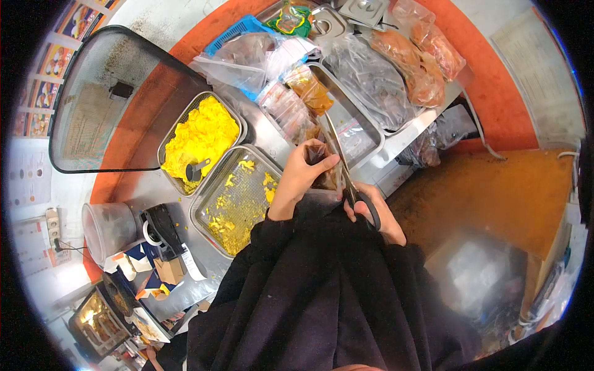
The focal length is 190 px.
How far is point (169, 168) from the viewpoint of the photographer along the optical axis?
491mm

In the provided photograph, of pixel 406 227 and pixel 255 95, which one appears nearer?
pixel 255 95

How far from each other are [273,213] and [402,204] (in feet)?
3.320

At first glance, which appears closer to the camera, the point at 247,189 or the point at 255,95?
the point at 255,95

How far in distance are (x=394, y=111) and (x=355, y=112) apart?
11.0 centimetres

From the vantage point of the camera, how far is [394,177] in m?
1.315

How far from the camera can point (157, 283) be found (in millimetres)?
525

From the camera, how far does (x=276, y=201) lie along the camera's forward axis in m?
0.289

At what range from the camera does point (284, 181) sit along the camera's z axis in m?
0.287

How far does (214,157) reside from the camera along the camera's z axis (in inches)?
18.36

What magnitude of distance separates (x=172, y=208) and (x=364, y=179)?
1.146 metres

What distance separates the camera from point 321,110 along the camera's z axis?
1.593 ft

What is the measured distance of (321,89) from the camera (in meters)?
0.481

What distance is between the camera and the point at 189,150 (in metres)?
0.465

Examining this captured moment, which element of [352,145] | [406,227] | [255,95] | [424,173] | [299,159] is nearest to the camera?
[299,159]

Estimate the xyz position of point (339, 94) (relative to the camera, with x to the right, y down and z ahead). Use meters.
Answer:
(0.101, -0.235, 0.474)

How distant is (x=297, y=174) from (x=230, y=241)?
38.6cm

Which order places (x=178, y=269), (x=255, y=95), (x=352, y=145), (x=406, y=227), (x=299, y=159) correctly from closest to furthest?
(x=299, y=159) → (x=255, y=95) → (x=352, y=145) → (x=178, y=269) → (x=406, y=227)

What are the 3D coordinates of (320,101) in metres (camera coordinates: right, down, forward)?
(0.050, -0.215, 0.487)

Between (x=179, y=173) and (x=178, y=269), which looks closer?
(x=179, y=173)

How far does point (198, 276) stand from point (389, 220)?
674mm

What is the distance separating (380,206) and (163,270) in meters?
0.746

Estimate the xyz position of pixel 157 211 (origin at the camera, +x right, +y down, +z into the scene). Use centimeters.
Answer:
(-51.5, 10.9, 52.9)
